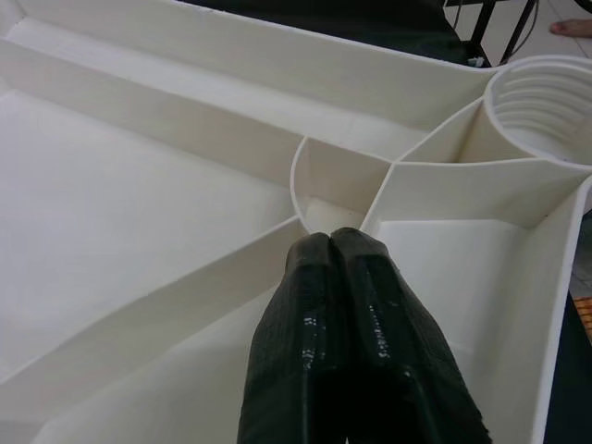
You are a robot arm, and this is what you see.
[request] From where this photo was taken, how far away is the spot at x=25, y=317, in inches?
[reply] Approximately 4.2 in.
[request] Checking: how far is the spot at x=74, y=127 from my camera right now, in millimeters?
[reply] Approximately 149 mm.
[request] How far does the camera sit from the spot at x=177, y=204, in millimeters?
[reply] About 126 mm.
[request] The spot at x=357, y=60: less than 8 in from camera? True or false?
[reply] True
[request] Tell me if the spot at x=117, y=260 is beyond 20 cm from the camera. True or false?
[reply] False
